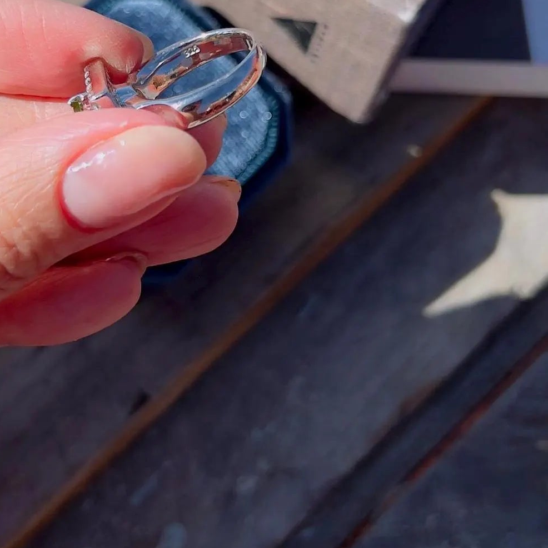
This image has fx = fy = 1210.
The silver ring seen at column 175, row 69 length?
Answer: Approximately 2.4 centimeters.
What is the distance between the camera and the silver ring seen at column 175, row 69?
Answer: 15.0 centimeters.
